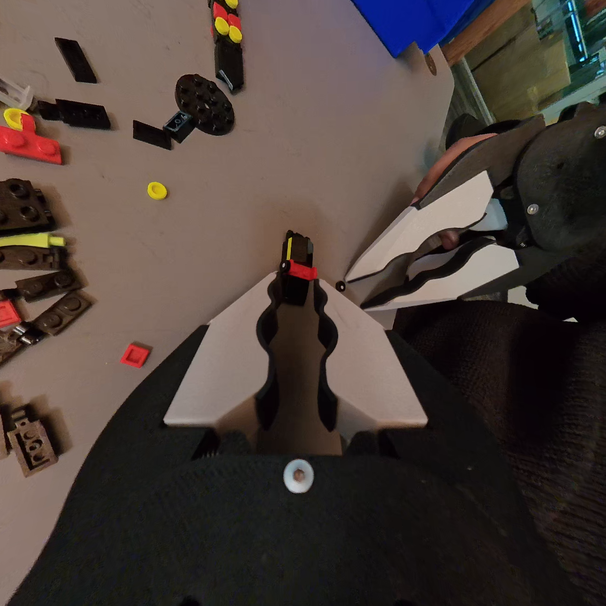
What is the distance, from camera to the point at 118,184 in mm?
115

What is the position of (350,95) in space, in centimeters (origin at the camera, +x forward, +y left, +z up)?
(23.6, -4.4, 19.2)

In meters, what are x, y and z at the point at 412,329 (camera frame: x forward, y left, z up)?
(0.238, -0.103, -0.025)

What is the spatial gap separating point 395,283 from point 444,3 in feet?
0.913

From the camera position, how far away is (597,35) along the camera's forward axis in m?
3.338

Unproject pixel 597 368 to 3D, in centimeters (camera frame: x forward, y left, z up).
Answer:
(18.2, -21.1, -4.7)

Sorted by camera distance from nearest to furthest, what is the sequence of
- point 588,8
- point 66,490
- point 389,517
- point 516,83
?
point 389,517
point 66,490
point 516,83
point 588,8

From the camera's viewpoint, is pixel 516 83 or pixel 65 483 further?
pixel 516 83

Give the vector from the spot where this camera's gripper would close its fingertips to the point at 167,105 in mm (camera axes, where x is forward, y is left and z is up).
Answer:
(-20, 71, 89)

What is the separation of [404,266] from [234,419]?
0.226 metres

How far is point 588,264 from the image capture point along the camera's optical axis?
27.2 centimetres

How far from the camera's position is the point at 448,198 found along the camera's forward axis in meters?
0.152

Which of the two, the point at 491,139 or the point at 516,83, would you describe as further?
the point at 516,83

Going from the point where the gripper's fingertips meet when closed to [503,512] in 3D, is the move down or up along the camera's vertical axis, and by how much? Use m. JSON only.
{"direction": "down", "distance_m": 0.055}

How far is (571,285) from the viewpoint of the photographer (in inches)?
11.44

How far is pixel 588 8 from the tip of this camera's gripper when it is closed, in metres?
6.379

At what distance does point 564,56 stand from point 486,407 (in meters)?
5.008

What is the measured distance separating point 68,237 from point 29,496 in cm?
9.3

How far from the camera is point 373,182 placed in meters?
0.237

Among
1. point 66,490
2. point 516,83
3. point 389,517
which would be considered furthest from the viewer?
point 516,83

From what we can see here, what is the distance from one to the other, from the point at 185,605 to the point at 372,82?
0.366 meters

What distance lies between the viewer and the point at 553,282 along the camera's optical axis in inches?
11.76

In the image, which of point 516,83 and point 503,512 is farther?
point 516,83

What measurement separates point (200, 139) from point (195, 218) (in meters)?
0.048

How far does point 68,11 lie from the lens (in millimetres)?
113

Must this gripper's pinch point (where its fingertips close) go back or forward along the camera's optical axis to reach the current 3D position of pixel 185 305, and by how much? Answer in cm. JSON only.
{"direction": "back", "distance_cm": 2.9}

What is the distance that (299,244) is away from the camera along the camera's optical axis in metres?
0.157
